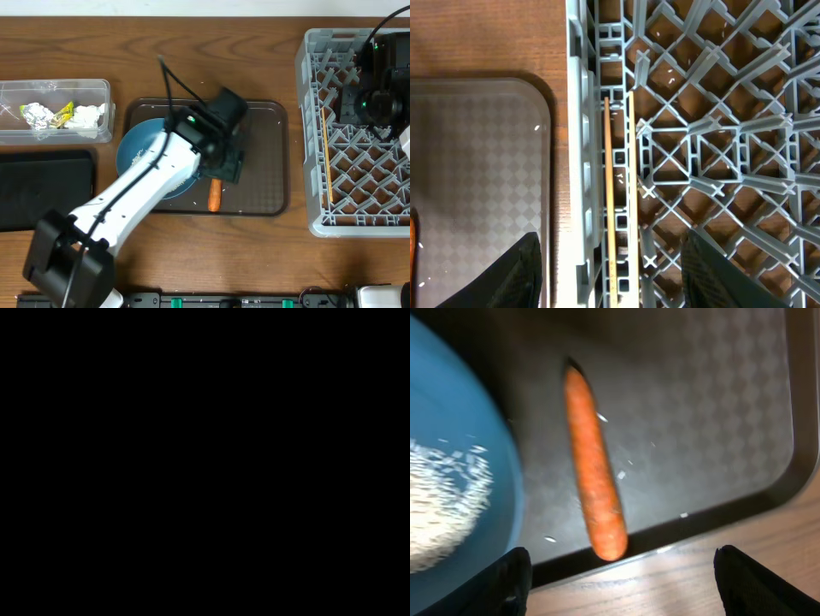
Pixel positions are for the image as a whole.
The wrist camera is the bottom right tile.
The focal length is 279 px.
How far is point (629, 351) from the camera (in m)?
0.183
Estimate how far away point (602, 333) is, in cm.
17.8
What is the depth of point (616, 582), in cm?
23.7
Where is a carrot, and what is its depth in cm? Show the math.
Location: (594, 471)
Edge pixels: (567, 358), (613, 560)
Size in pixels = sqrt((613 - 567)**2 + (560 - 358)**2) = 207 px
Physical size ~ 14.3 cm
Distance = focal length * physical size / size in pixels = 279 * 14.3 / 207 = 19.3 cm
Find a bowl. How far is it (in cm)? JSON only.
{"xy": [425, 436], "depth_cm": 17.8}
